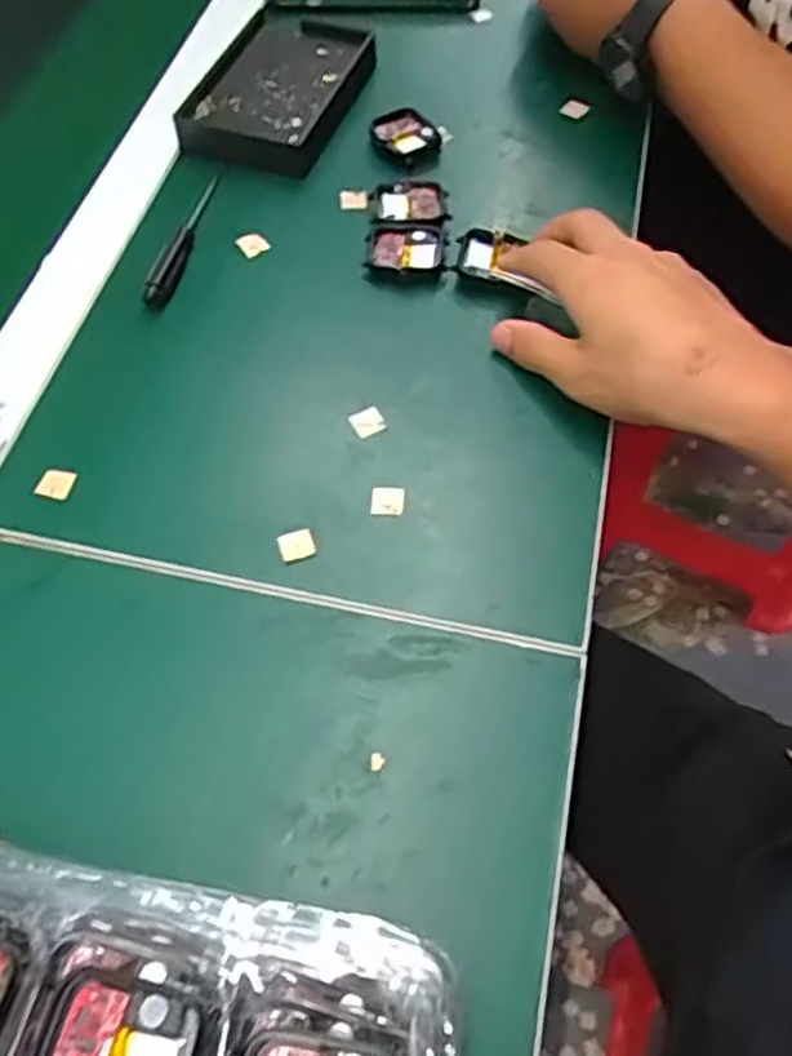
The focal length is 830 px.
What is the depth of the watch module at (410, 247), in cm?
49.0
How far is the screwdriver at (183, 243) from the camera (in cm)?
49.8
